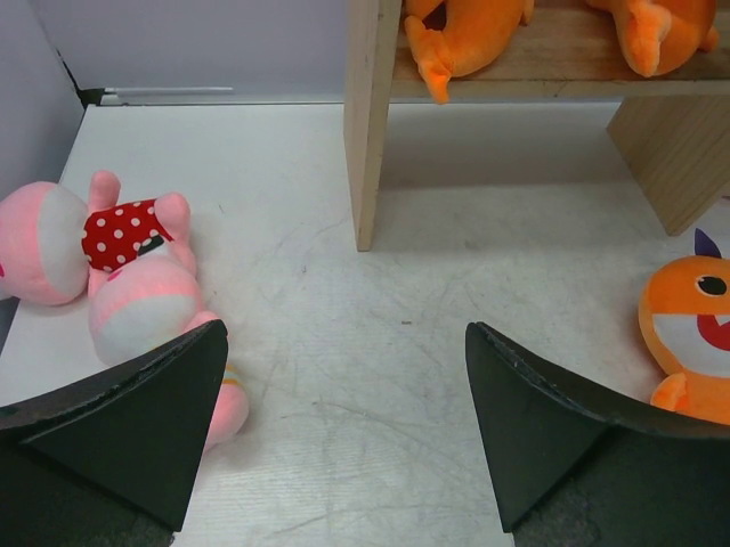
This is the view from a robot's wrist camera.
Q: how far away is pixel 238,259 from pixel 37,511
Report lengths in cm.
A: About 43.8 cm.
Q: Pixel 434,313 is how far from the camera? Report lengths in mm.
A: About 469 mm.
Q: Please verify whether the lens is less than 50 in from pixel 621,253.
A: Yes.
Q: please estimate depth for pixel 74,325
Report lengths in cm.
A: About 43.6 cm.
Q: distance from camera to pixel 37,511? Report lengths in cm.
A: About 6.4 cm.
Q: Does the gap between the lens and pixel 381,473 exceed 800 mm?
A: No.
